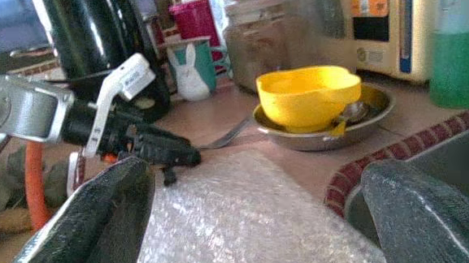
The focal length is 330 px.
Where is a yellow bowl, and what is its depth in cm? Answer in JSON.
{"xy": [303, 98], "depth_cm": 35.2}
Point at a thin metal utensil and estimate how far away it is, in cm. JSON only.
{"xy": [226, 139], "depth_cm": 42.6}
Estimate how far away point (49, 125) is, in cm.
30.7
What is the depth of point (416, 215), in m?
0.071
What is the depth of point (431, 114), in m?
0.369
